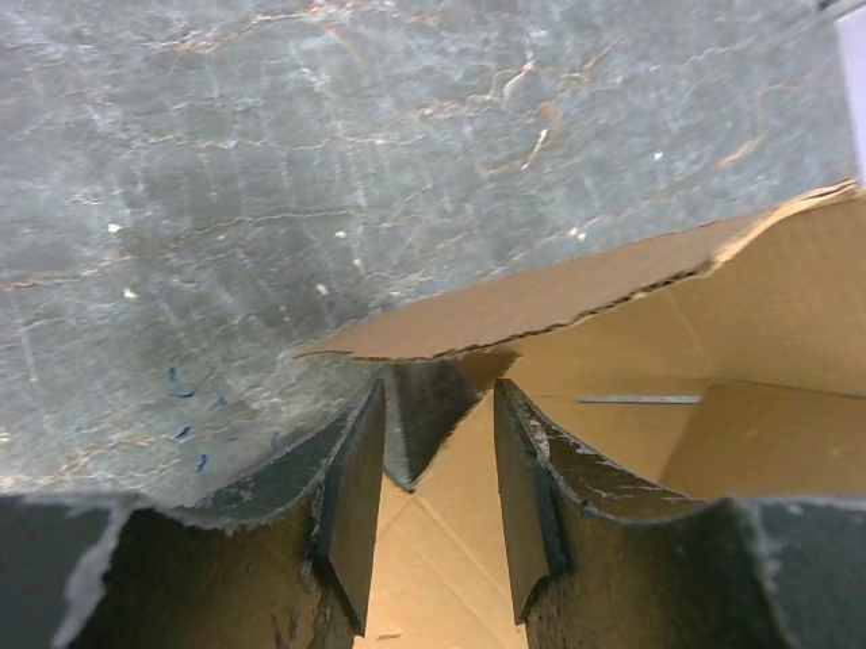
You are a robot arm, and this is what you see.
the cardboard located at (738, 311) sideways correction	8.4 cm to the right
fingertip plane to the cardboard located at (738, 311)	1.3 cm
